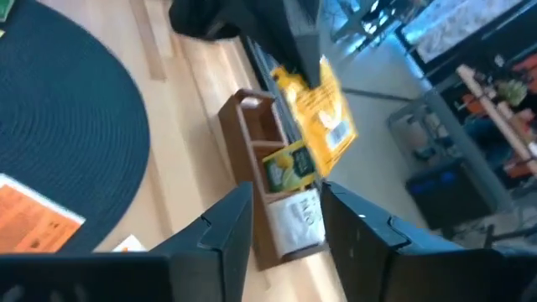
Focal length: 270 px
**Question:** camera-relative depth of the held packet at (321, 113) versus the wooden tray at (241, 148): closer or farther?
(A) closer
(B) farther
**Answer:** A

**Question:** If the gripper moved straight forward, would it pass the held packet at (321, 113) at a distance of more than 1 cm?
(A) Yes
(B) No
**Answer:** A

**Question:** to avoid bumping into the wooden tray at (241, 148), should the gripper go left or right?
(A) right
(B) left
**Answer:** A

